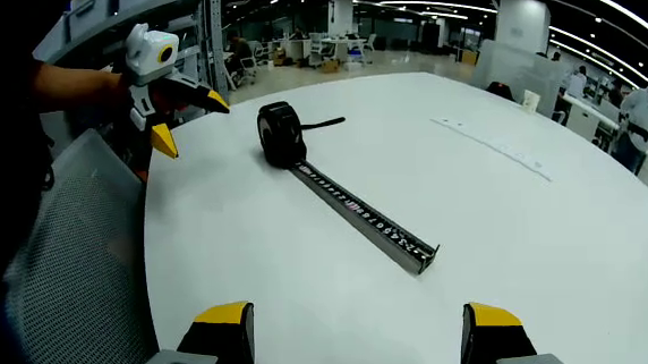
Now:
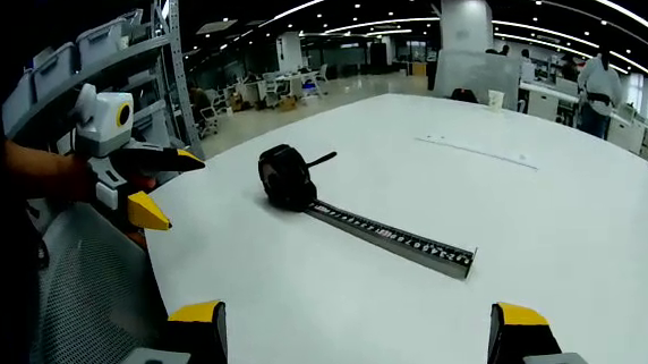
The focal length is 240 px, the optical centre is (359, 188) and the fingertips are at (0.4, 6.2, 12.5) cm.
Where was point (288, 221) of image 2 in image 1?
[272, 176]
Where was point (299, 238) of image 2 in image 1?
[277, 195]
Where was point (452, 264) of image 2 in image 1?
[408, 255]
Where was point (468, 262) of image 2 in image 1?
[425, 258]
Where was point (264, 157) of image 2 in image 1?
[262, 111]
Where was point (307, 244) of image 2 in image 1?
[282, 202]
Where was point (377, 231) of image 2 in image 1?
[347, 202]
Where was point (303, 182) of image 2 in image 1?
[293, 141]
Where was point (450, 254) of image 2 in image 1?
[409, 244]
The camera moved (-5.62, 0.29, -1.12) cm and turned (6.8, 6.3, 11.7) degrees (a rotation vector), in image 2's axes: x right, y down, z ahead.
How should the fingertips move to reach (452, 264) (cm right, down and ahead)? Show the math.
In image 1: (408, 255)
Lens distortion: too large to triangulate
Depth: about 21.4 cm
Right of the camera: about 9.1 cm
Down from the camera: about 7.4 cm
From the fingertips = (right, down, depth) - fingertips = (9.1, 7.4, 21.4) - (0.4, 6.2, 12.5) = (8.7, 1.2, 8.9) cm
Is that point where the fingertips would close? no
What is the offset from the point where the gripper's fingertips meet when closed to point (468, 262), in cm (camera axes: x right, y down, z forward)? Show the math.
In image 1: (425, 258)
Lens distortion: too large to triangulate
Depth: about 21.1 cm
Right of the camera: about 10.7 cm
Down from the camera: about 7.3 cm
From the fingertips = (right, down, depth) - fingertips = (10.7, 7.3, 21.1) - (0.4, 6.2, 12.5) = (10.3, 1.1, 8.6) cm
Is that point where the fingertips would close? no
